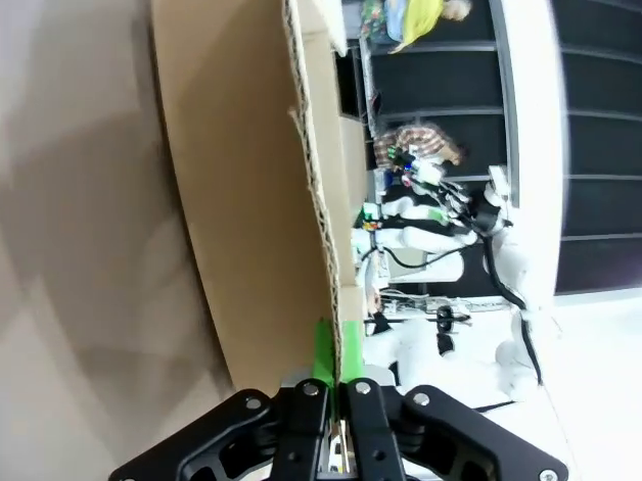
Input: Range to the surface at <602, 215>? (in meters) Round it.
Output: 4.1 m.
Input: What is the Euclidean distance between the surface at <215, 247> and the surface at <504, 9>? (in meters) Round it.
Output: 5.0 m.
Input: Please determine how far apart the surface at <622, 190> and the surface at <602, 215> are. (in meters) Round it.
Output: 0.5 m.
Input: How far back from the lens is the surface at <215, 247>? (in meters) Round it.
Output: 0.2 m.
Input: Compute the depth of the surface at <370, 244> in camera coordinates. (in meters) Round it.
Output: 2.2 m.
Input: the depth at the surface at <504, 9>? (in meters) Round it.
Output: 3.6 m.
